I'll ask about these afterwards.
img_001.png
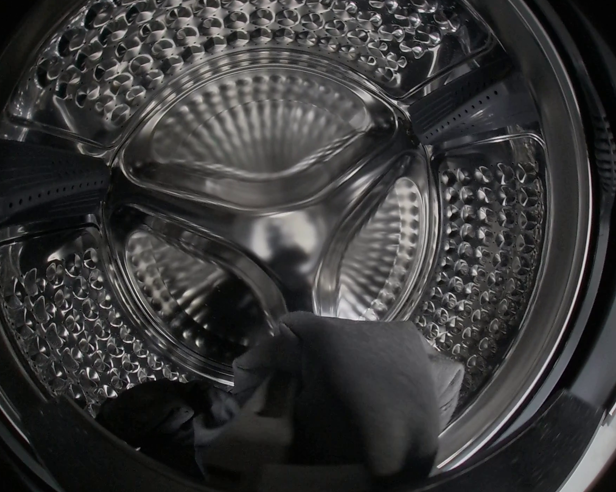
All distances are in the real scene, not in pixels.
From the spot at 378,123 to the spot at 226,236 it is 24.3 cm.
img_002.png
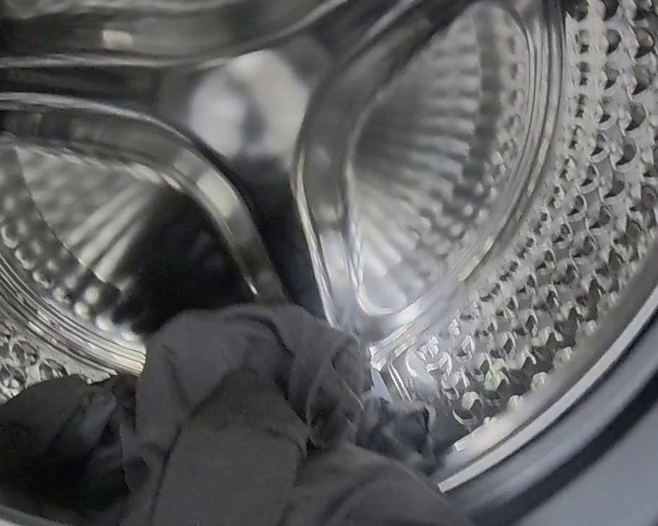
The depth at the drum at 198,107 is 24.9 cm.
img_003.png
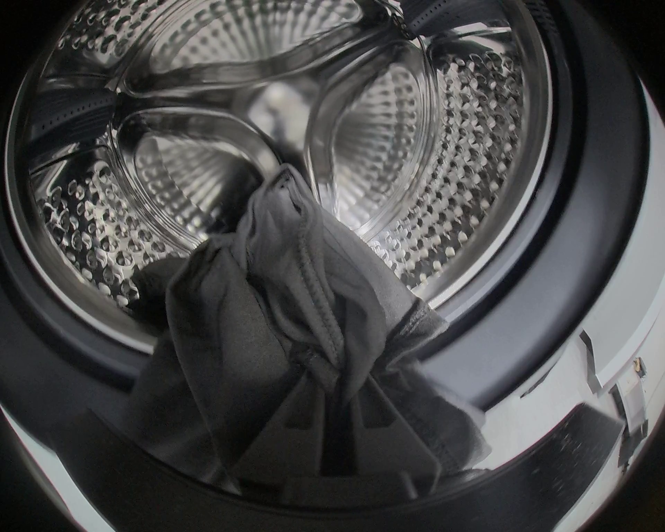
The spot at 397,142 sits 27.5 cm from the camera.
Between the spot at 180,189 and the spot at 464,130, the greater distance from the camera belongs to the spot at 180,189.
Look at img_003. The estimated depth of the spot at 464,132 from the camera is 17.3 cm.
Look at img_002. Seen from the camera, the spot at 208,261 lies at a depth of 33.8 cm.
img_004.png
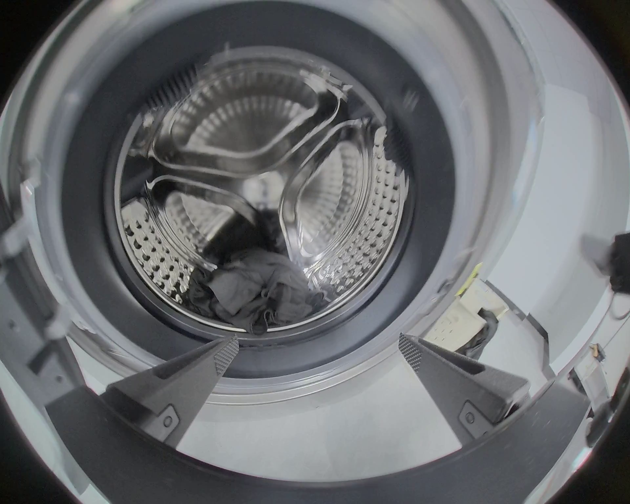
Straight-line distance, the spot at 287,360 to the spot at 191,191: 35.7 cm.
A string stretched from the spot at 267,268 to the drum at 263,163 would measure 19.6 cm.
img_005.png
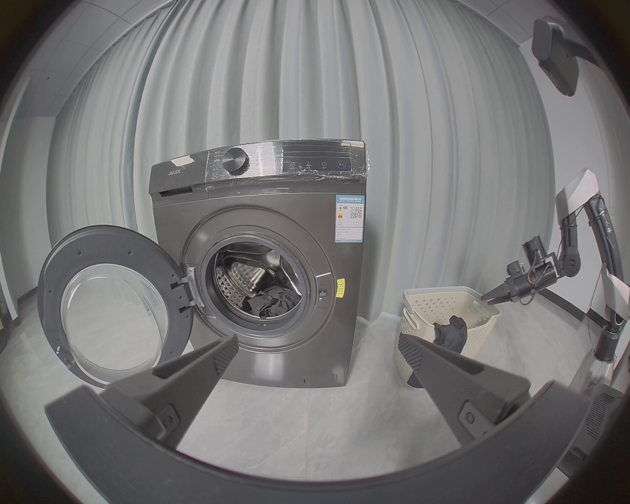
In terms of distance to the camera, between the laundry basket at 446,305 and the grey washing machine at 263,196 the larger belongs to the laundry basket.
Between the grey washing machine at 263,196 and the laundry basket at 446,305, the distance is 88.1 cm.
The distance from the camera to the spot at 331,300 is 44.9 cm.
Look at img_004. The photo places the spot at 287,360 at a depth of 19.9 cm.
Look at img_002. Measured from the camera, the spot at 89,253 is 30.8 cm away.
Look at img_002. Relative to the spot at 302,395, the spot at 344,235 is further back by 13.4 cm.
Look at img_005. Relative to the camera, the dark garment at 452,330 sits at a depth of 40.5 cm.
